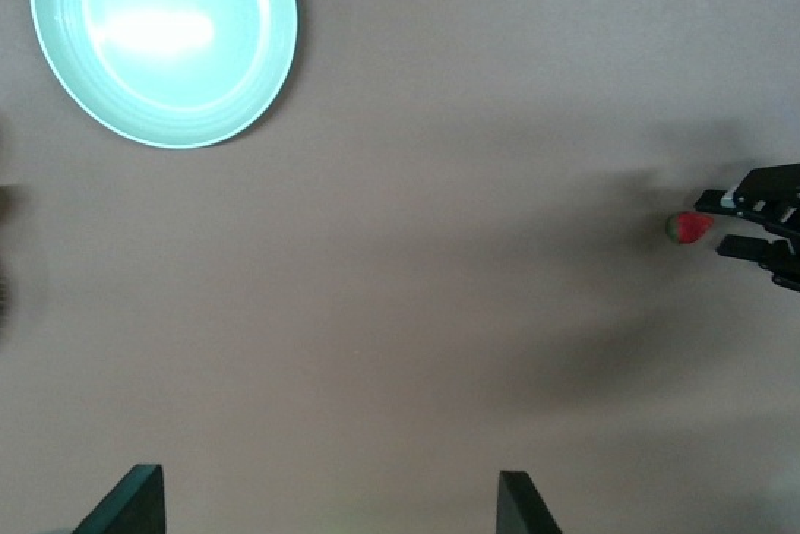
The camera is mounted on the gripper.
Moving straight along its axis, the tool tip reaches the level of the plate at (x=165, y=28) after 307 mm.
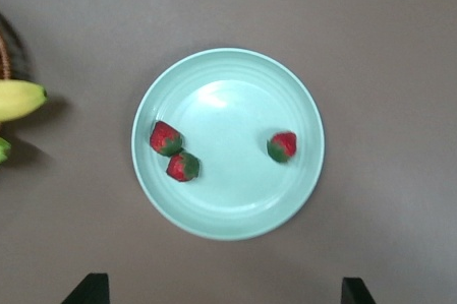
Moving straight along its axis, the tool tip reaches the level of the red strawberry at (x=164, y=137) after 244 mm.
